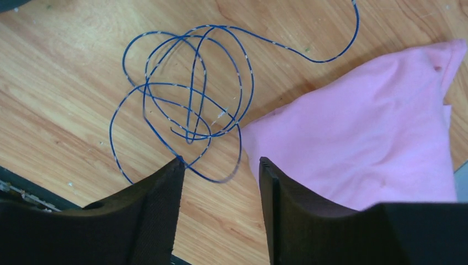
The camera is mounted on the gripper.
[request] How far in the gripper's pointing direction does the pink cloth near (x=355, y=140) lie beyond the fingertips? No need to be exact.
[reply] Approximately 7 cm.
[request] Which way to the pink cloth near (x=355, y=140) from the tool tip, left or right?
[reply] Right.
